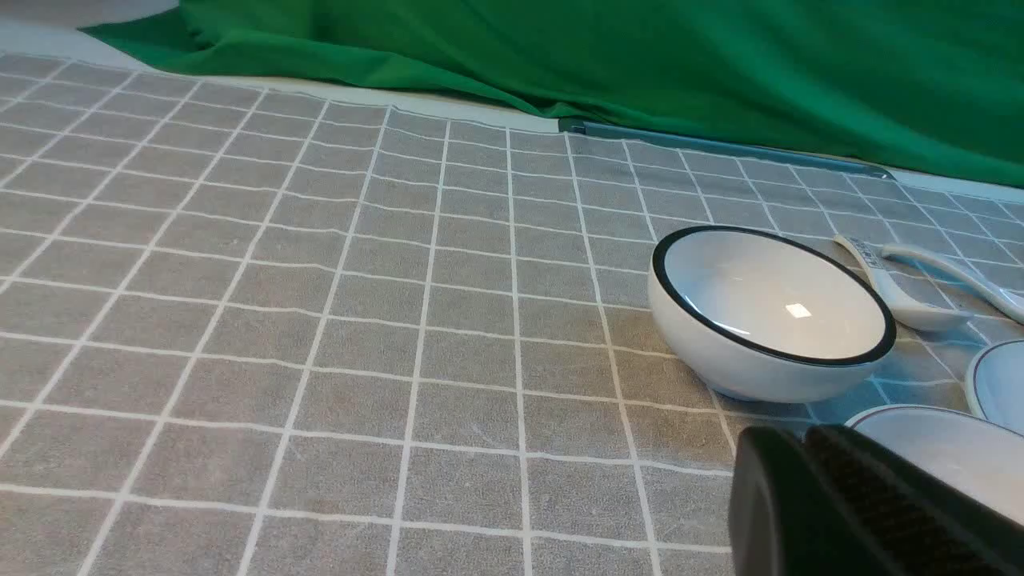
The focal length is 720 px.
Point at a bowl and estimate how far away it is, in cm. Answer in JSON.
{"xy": [773, 321], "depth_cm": 36.8}
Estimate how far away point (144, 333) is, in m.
0.318
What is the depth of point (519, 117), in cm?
60.3
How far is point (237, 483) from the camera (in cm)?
26.2
